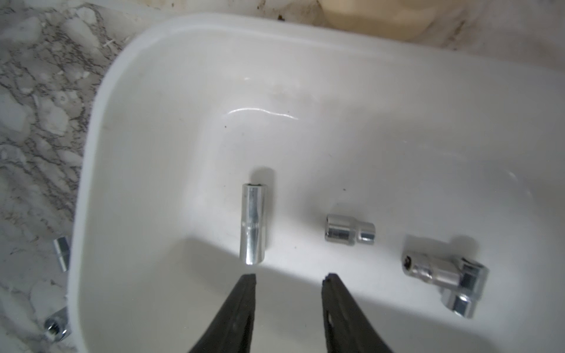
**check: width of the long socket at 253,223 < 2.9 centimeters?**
yes

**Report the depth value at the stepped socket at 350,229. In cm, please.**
Estimated at 12.0 centimeters.

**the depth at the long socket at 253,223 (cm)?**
It's about 13.6 centimeters away.

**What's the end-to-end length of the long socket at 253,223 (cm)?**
Approximately 5.3 centimeters.

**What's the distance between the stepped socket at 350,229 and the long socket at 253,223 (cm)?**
roughly 6.3 centimeters

